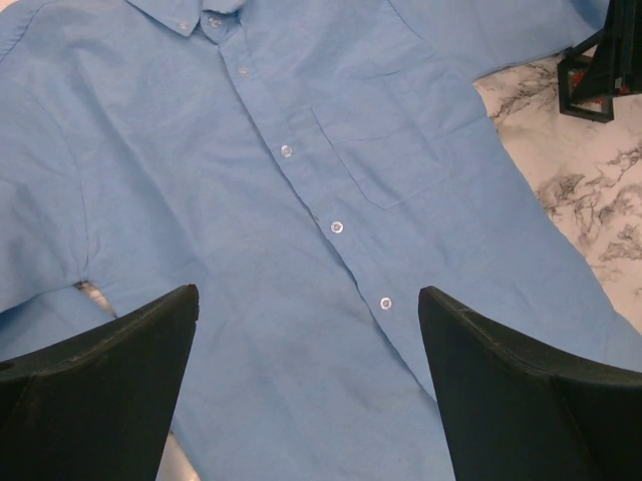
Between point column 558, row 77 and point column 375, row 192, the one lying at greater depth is point column 558, row 77.
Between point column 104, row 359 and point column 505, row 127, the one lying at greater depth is point column 505, row 127.
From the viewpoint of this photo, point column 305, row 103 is 39 cm away.
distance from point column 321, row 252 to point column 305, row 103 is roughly 15 cm
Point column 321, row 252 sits 37 cm from the camera.
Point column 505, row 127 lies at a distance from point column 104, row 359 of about 47 cm.
